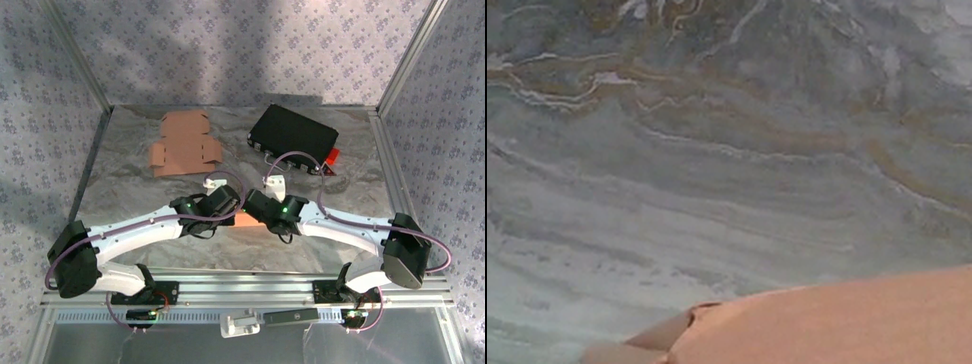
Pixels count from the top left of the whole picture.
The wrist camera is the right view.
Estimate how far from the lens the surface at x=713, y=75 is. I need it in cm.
Approx. 21.8 cm.
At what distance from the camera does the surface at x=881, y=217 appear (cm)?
Approx. 22.1 cm.
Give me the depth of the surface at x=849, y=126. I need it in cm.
Approx. 22.5 cm.
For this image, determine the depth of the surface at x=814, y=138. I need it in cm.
Approx. 22.2 cm.
